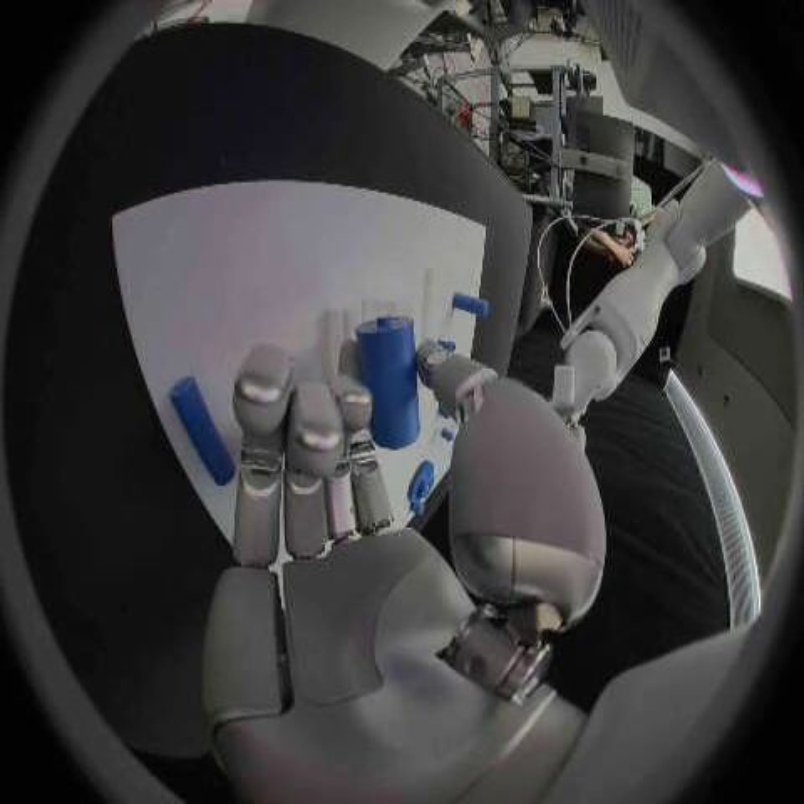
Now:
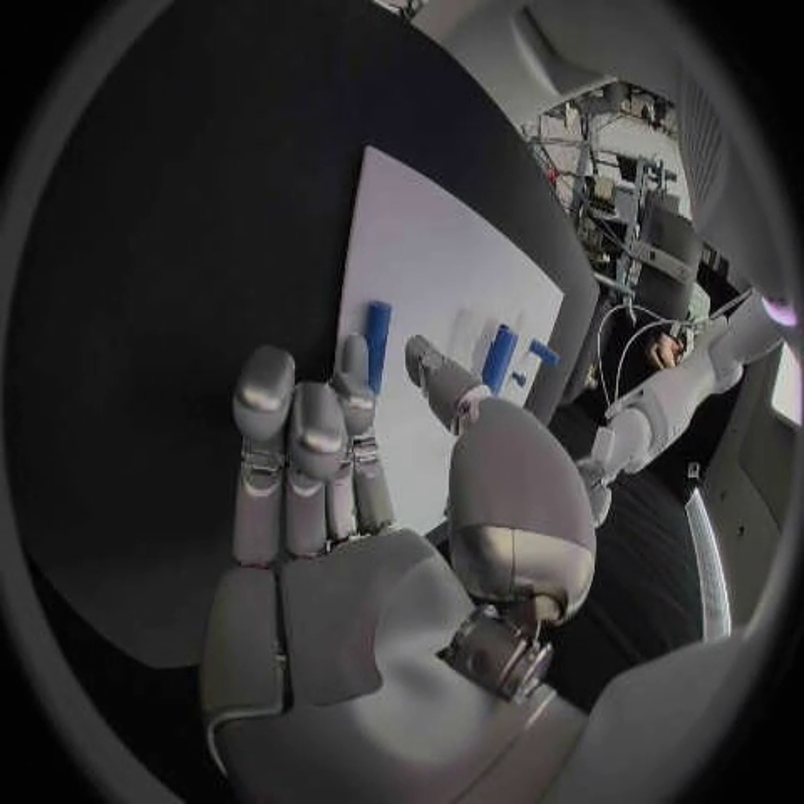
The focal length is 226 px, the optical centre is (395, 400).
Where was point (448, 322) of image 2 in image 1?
[315, 335]
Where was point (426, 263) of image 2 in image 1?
[250, 286]
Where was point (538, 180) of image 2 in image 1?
[414, 103]
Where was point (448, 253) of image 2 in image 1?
[281, 254]
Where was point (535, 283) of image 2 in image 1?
[441, 230]
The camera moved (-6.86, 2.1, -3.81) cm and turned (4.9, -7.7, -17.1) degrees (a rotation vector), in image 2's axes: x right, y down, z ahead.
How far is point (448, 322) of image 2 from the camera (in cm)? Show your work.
Match in image 1: (315, 335)
Lens distortion: too large to triangulate
Depth by eye ≈ 18.7 cm
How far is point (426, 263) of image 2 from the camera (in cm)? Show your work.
Match in image 1: (250, 286)
Lens distortion: too large to triangulate
Depth by eye ≈ 15.0 cm
